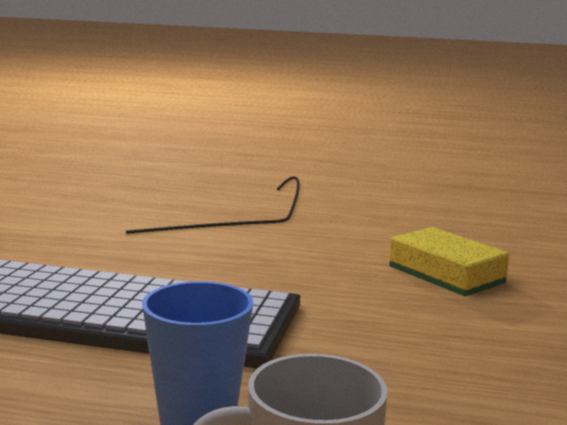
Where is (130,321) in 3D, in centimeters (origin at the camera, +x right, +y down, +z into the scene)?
(-12.8, 9.1, 64.6)

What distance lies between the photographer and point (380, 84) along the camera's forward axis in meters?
2.44

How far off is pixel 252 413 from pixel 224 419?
0.01 metres

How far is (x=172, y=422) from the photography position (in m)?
0.50

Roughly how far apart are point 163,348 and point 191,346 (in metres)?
0.02

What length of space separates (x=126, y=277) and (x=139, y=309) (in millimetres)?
78

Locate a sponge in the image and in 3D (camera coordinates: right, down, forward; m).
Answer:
(449, 260), at (0.167, 0.049, 0.772)

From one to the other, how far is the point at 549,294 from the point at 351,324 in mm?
225

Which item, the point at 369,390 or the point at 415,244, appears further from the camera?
the point at 415,244

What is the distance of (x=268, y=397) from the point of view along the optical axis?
1.490ft

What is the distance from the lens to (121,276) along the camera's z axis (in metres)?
0.74

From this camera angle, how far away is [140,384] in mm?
579

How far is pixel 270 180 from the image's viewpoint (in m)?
1.20

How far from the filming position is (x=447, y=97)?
2.21m

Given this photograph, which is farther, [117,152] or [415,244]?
[117,152]

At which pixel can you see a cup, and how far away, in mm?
[197,350], 475 mm

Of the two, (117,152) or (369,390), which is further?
(117,152)

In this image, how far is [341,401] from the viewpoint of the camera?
0.46 m

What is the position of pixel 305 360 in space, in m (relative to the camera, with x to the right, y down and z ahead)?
(0.013, 0.089, 0.461)
